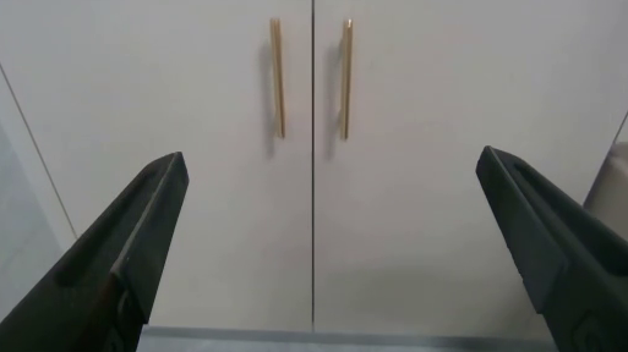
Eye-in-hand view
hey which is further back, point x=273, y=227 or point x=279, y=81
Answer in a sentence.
Of point x=273, y=227 and point x=279, y=81, the one farther from the camera is point x=273, y=227.

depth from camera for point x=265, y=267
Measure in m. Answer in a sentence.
The estimated depth of point x=265, y=267 from the camera is 0.684 m.

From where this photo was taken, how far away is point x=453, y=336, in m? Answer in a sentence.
The camera sees point x=453, y=336 at a depth of 0.849 m.

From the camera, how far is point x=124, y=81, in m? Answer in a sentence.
From the viewpoint of this photo, point x=124, y=81 is 0.500 m away.

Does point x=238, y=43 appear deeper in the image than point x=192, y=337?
No.

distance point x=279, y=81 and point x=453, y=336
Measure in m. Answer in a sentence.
The vector from point x=279, y=81 to point x=453, y=336 has a length of 0.690 m.

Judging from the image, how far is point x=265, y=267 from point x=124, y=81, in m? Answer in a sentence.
Taking depth into account, point x=265, y=267 and point x=124, y=81 are 0.372 m apart.

